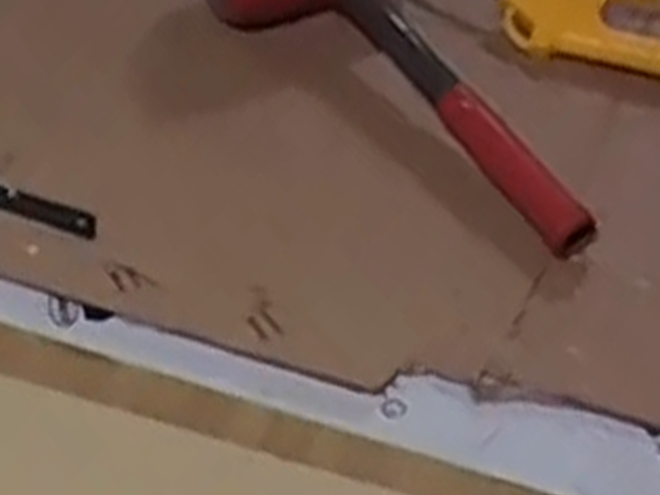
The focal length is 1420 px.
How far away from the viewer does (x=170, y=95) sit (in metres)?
0.825

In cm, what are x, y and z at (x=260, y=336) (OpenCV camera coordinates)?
(-3.2, 4.2, 66.9)

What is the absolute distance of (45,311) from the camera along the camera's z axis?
2.244 feet

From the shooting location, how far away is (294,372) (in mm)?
657

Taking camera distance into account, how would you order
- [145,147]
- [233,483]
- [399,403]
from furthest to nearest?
[145,147] > [399,403] > [233,483]

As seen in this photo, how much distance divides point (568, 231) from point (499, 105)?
9.6 centimetres

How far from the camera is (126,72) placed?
0.839 m

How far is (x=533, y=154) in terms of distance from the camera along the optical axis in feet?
2.409

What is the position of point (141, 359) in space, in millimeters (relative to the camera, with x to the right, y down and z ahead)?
(-87, 52, 661)

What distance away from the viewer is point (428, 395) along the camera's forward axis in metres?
0.651

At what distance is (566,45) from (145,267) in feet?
0.977

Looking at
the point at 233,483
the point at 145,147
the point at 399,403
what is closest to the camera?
the point at 233,483

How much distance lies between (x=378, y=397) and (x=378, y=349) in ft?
0.080

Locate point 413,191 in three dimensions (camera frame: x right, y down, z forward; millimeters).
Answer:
(44, -29, 740)

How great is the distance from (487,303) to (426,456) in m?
0.097

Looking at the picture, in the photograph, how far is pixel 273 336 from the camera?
2.190 ft

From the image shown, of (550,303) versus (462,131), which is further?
(462,131)

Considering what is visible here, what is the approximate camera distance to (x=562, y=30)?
84.1 cm

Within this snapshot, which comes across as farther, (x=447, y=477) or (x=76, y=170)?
(x=76, y=170)

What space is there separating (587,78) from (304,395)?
0.292 m

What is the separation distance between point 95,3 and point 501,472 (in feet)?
1.386

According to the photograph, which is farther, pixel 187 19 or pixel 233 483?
pixel 187 19

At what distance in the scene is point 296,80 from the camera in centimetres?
84.5
